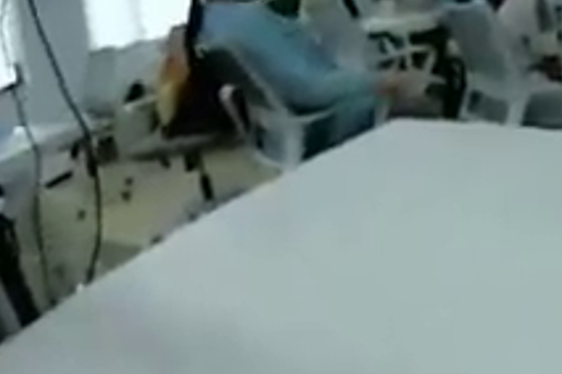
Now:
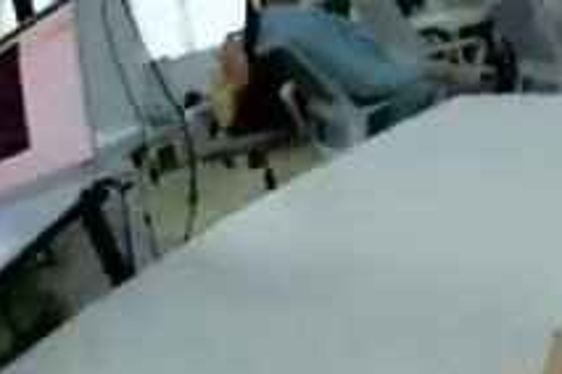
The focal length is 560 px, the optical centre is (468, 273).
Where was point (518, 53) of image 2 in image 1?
[468, 66]
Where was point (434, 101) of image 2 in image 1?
[374, 121]
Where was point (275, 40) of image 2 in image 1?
[216, 40]
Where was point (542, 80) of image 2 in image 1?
[490, 96]
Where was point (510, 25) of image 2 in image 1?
[462, 36]
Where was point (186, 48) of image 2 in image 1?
[134, 37]
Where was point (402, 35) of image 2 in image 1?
[350, 40]
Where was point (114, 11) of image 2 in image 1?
out of view
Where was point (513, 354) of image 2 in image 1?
out of view
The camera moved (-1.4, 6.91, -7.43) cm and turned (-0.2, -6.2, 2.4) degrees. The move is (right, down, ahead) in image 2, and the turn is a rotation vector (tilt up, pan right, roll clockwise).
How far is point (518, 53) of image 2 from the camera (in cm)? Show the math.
In image 1: (468, 66)
Lens distortion: too large to triangulate
Estimated depth ≈ 215.2 cm
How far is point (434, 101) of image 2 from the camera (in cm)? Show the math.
In image 1: (374, 121)
Lens distortion: too large to triangulate
Estimated depth ≈ 180.1 cm
